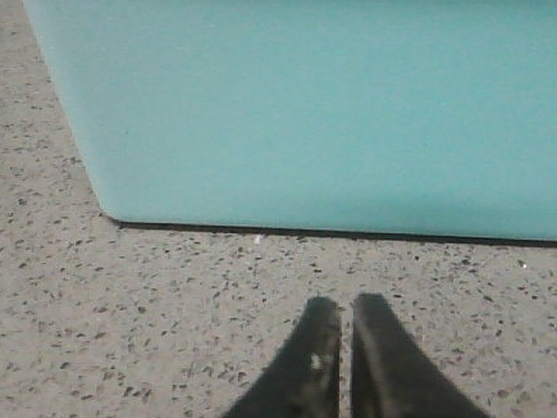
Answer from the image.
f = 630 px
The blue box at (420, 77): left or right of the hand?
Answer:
right
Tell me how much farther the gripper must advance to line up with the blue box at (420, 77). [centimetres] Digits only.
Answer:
7.3
